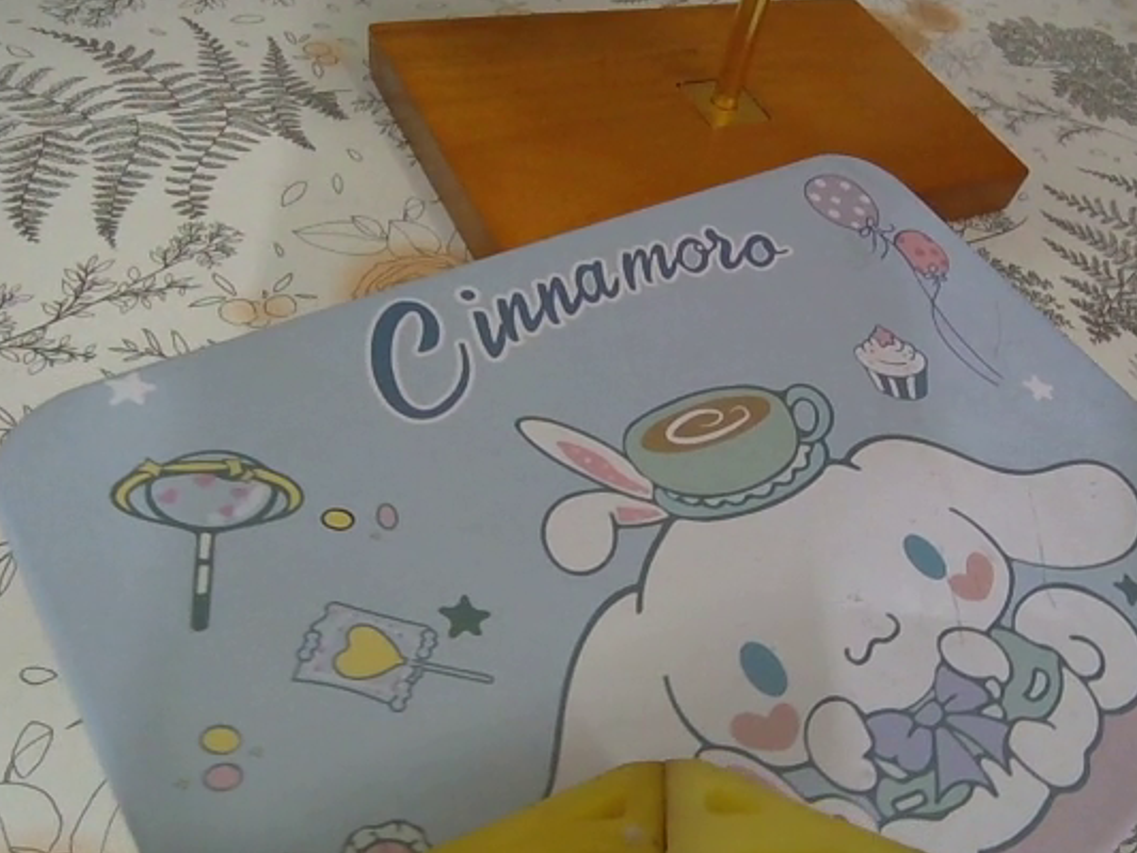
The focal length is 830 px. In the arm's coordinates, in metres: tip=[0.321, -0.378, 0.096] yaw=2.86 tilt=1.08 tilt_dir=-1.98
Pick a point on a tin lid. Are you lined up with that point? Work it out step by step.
Tin lid: pixel (493, 542)
Spot straight below the gripper: (645, 827)
Gap right in the image ≈ -0.022 m
Gap up in the image ≈ 0.037 m
Image right, in the arm's axes = (cos(yaw), sin(yaw)) = (cos(2.86), sin(2.86)) = (-0.961, 0.278)
Image up, in the arm's axes = (-sin(yaw), cos(yaw)) = (-0.278, -0.961)
Move = gap right * image right + gap up * image up = -0.022 * (-0.961, 0.278) + 0.037 * (-0.278, -0.961) = (0.011, -0.042) m
Target = tip + move = (0.321, -0.378) + (0.011, -0.042) = (0.332, -0.420) m
Length of the move = sqrt(0.011^2 + (-0.042)^2) = 0.043 m
Lined up (within 0.02 m)? 0.043 >= 0.02, so no
